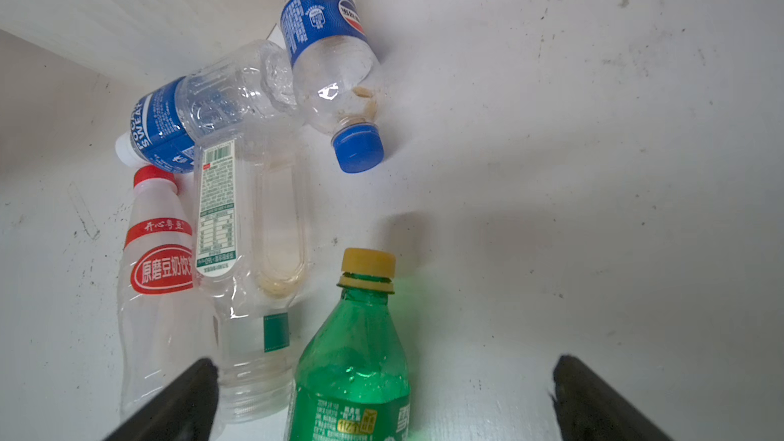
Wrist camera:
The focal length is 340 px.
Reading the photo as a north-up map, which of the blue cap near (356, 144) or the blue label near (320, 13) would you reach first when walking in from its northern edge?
the blue label
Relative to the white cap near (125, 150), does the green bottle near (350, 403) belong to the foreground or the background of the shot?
the foreground
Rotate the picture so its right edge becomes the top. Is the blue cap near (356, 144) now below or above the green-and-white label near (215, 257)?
above
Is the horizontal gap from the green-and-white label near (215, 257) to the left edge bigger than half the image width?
no
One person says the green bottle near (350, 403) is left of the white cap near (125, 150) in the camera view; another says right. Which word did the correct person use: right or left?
right
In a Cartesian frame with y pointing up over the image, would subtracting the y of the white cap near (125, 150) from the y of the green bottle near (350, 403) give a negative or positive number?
negative
